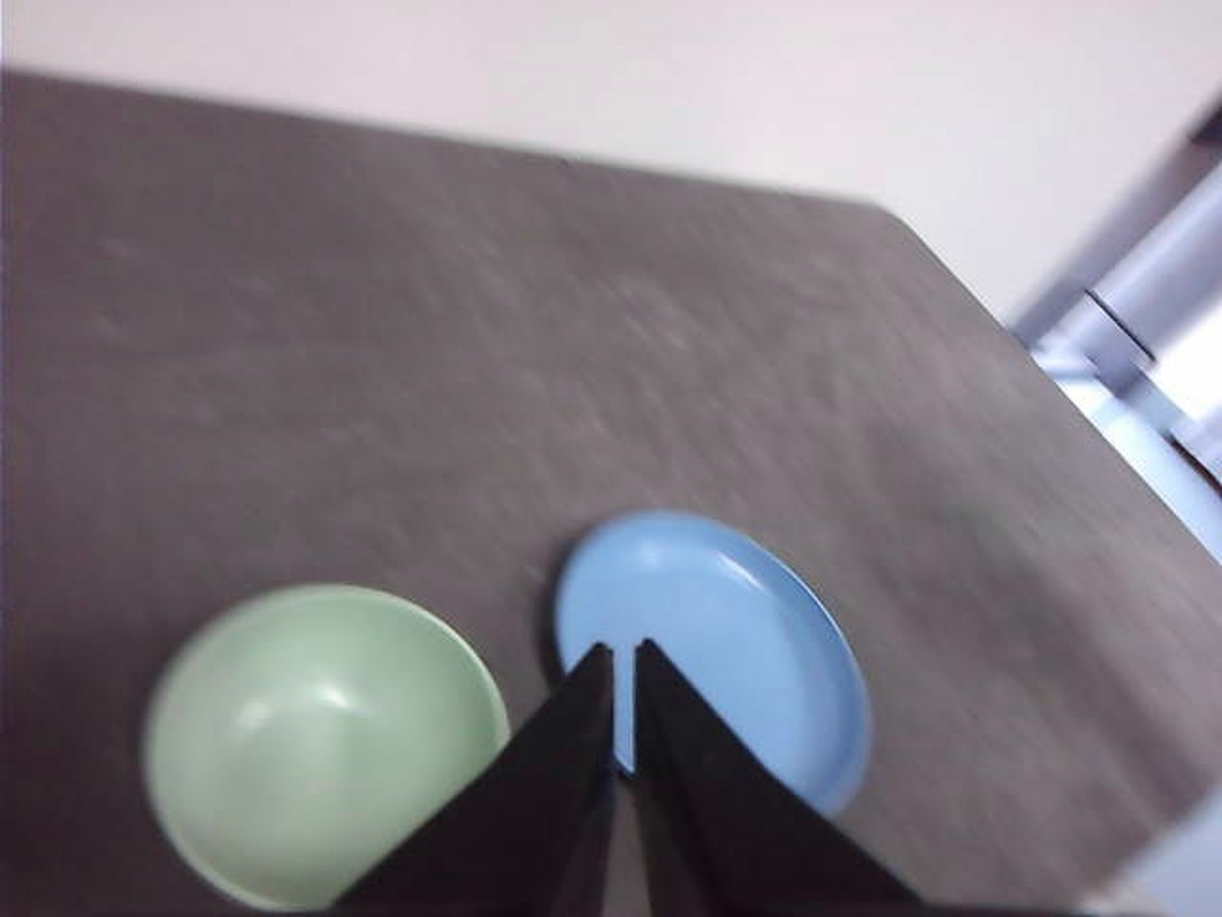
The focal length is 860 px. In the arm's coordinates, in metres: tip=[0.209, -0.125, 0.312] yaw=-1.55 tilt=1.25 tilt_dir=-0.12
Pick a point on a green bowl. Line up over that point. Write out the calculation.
Green bowl: pixel (325, 715)
Going straight down, the gripper lands: below the picture
Gap right in the picture ≈ -0.033 m
Gap up in the picture ≈ 0.153 m
Picture right, in the arm's axes = (cos(yaw), sin(yaw)) = (cos(-1.55), sin(-1.55)) = (0.021, -1.000)
Picture up, in the arm's axes = (-sin(yaw), cos(yaw)) = (1.000, 0.021)
Move = gap right · picture right + gap up · picture up = -0.033 · (0.021, -1.000) + 0.153 · (1.000, 0.021) = (0.152, 0.036) m
Target = tip + move = (0.209, -0.125) + (0.152, 0.036) = (0.361, -0.089) m
Distance to move = √(0.152² + 0.036²) = 0.156 m
Lined up before the move (within 0.02 m)? 0.156 ≥ 0.02, so no
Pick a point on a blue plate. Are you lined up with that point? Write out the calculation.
Blue plate: pixel (680, 581)
Going straight down, the gripper lands: below the picture
Gap right in the picture ≈ 0.152 m
Gap up in the picture ≈ 0.294 m
Picture right, in the arm's axes = (cos(yaw), sin(yaw)) = (cos(-1.55), sin(-1.55)) = (0.021, -1.000)
Picture up, in the arm's axes = (-sin(yaw), cos(yaw)) = (1.000, 0.021)
Move = gap right · picture right + gap up · picture up = 0.152 · (0.021, -1.000) + 0.294 · (1.000, 0.021) = (0.297, -0.146) m
Target = tip + move = (0.209, -0.125) + (0.297, -0.146) = (0.506, -0.271) m
Distance to move = √(0.297² + (-0.146)²) = 0.331 m
Lined up (within 0.02 m)? 0.331 ≥ 0.02, so no
